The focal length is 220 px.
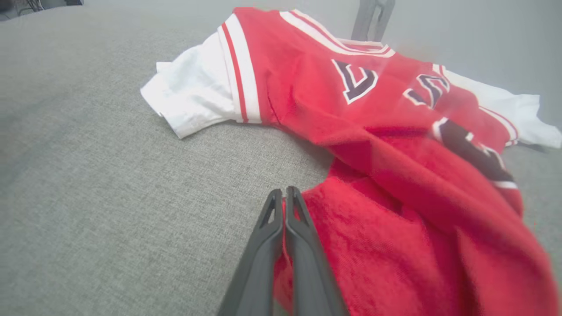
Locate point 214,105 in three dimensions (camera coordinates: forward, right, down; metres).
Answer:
(0.157, -0.046, -0.037)

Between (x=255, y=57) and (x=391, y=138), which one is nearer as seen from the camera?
(x=391, y=138)

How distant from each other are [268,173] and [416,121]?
89mm

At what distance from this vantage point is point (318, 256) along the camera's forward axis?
65 mm

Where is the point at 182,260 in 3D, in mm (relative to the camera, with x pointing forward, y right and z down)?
(113, -50, 54)

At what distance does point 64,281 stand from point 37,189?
69 millimetres

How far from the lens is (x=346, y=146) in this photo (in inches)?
4.66

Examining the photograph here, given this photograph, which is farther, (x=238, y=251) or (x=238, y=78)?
(x=238, y=78)

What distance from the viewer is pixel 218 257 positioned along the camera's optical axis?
0.373 ft

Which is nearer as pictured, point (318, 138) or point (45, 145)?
point (318, 138)

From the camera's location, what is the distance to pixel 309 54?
6.55 inches

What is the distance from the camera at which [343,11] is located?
0.504 meters

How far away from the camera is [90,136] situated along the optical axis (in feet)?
0.526

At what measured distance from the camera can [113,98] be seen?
18.9 centimetres

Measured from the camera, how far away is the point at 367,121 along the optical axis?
12.1 centimetres

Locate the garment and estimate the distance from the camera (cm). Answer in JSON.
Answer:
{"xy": [351, 113], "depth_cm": 13.2}

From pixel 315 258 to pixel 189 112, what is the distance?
134 millimetres

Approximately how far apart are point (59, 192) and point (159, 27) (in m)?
0.301
